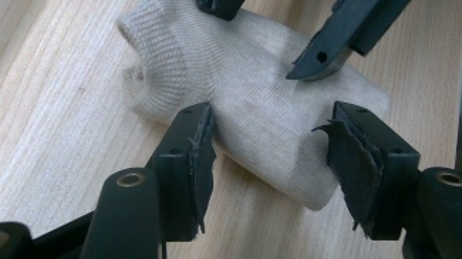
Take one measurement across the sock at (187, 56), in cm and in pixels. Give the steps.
True size: about 6.5 cm
Edge pixels: (118, 17), (314, 127)
Size in the image = sqrt((314 - 118)^2 + (127 - 17)^2) = 225 px
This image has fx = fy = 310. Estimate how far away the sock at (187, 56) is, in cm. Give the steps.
Distance from the camera = focal length * true size / size in the image = 310 * 6.5 / 225 = 9.0 cm
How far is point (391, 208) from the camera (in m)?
0.07
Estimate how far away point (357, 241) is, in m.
0.12
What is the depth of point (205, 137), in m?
0.08
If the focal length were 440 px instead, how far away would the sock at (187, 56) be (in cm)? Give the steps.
Distance from the camera = focal length * true size / size in the image = 440 * 6.5 / 225 = 12.7 cm
